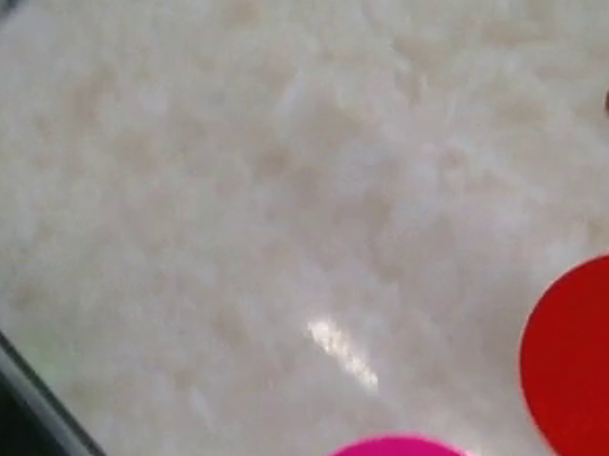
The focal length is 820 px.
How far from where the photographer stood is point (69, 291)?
1.751 ft

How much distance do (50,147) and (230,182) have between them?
0.144 m

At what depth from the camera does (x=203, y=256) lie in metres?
0.514

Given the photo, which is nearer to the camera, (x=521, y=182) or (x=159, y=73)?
(x=521, y=182)

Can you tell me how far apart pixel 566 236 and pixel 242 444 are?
8.44 inches

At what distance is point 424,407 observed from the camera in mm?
433

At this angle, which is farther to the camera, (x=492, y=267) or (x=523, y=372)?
(x=492, y=267)

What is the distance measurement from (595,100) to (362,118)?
0.146 meters

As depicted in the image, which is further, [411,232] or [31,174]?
[31,174]

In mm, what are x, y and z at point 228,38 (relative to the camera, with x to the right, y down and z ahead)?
(-53, -135, 582)

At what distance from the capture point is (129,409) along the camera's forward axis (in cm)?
48.7

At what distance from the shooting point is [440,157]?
0.491 meters

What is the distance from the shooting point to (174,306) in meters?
0.506

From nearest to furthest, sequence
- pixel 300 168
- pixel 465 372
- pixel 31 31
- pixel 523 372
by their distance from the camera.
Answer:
pixel 523 372 → pixel 465 372 → pixel 300 168 → pixel 31 31

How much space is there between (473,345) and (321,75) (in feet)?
0.700

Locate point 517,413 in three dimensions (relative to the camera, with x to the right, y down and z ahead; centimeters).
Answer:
(11.1, 9.7, 41.6)

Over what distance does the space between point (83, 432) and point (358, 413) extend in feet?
0.544

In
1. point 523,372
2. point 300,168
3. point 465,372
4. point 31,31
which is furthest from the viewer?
point 31,31

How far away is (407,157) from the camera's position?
0.498 metres

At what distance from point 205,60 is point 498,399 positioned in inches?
12.29

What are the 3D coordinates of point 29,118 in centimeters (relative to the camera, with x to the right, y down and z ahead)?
(-19.6, -7.9, 60.7)

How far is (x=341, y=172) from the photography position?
20.02 inches

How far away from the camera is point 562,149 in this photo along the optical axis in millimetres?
468
